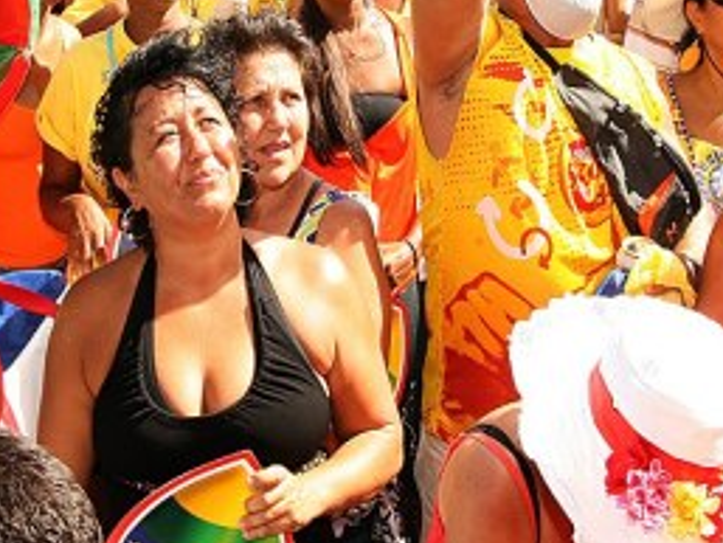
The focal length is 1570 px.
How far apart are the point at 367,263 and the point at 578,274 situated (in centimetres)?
46

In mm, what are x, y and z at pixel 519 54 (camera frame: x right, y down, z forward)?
(328, -450, 3253)

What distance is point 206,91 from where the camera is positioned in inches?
107

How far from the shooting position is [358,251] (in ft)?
10.0

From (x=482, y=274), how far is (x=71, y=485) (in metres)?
1.31

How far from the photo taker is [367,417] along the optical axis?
2.74m

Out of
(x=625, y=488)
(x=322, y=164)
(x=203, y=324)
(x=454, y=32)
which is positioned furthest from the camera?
(x=322, y=164)

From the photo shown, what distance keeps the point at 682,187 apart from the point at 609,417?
55.0 inches

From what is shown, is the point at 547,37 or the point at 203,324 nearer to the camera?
the point at 203,324

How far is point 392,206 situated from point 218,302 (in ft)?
4.77

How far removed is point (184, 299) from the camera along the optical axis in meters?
2.63

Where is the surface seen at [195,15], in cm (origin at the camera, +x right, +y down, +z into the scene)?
(-49, -76, 464)

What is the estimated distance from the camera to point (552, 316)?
2249mm

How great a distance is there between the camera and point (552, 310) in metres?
2.27

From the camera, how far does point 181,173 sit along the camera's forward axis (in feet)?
8.54

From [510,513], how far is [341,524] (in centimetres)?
71

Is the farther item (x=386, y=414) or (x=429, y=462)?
(x=429, y=462)

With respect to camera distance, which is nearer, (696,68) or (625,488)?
(625,488)

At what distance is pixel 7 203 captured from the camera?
4311 mm

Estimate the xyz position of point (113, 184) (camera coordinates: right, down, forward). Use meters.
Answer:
(-0.44, -0.15, 2.76)

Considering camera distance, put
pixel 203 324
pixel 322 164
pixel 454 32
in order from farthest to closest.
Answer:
pixel 322 164, pixel 454 32, pixel 203 324

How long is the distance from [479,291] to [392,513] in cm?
52

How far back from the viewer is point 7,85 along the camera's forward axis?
366 cm
